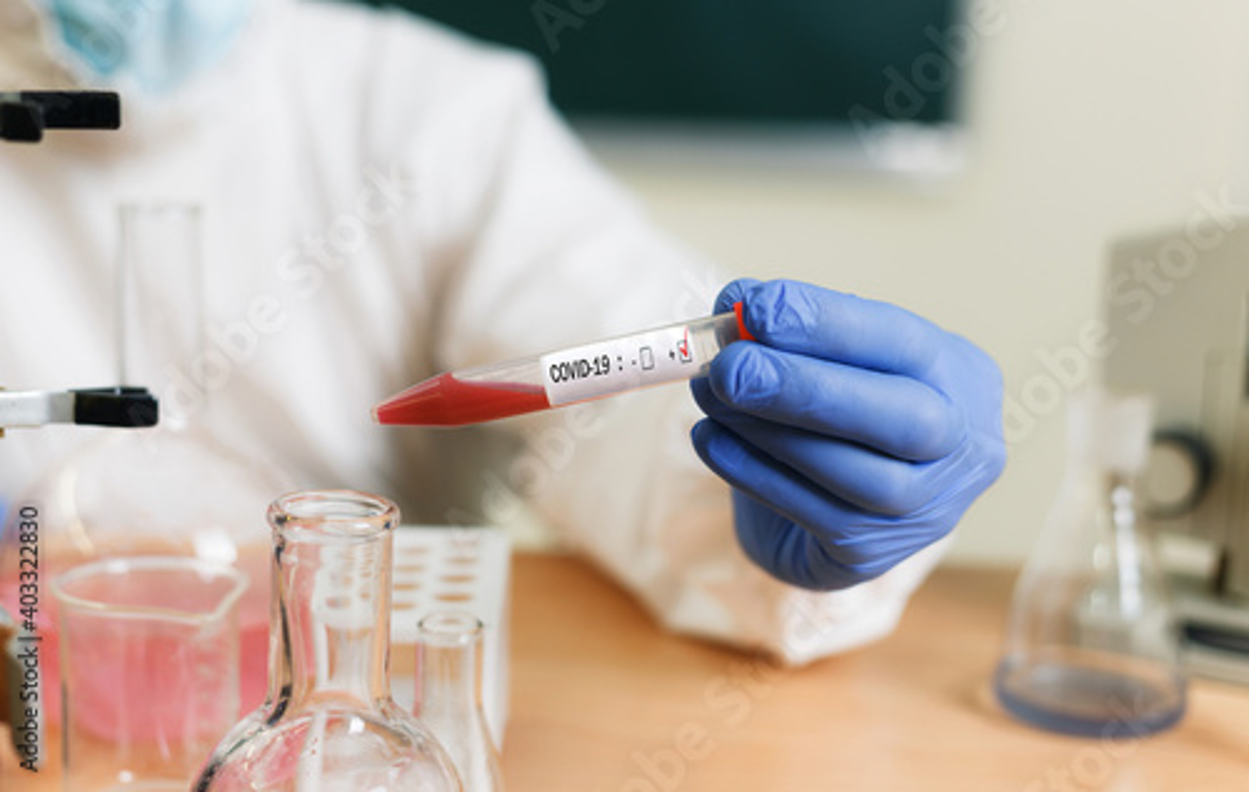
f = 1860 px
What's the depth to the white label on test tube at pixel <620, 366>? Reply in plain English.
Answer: Approximately 54.5 cm.
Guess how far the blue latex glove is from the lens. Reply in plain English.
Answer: Approximately 58.9 cm.
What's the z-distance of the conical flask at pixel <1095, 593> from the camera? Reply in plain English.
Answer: It's 74.7 cm away.
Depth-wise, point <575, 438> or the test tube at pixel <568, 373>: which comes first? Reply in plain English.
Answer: Pretty sure it's the test tube at pixel <568, 373>.
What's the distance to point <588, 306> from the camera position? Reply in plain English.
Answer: It's about 89.3 cm away.
